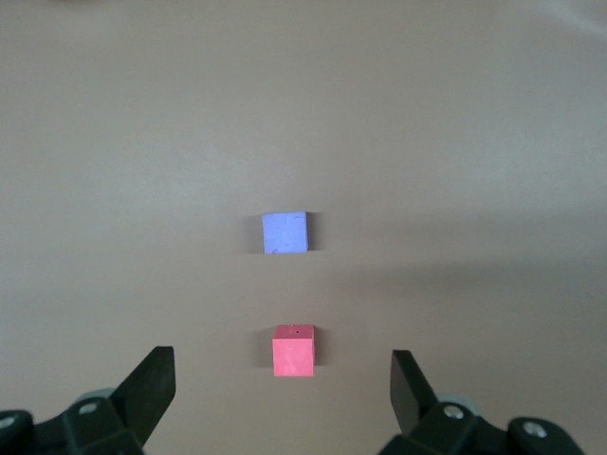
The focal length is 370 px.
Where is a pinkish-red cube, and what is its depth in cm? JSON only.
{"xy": [294, 351], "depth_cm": 54.7}
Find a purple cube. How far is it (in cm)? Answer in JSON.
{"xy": [285, 233], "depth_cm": 53.0}
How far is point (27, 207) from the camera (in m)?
0.606
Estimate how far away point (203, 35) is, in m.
0.571
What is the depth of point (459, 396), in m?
0.603
